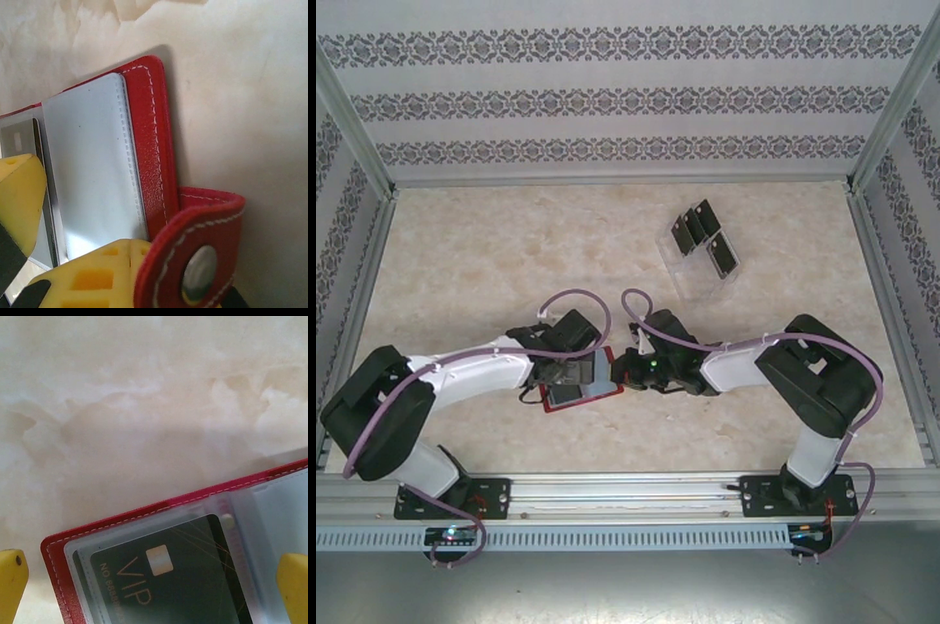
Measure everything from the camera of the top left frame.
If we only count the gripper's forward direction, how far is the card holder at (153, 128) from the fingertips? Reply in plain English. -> The fingertips would draw level with the card holder at (153, 128) after a forward move of 0.3 inches.
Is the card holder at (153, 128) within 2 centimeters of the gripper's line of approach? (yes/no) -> No
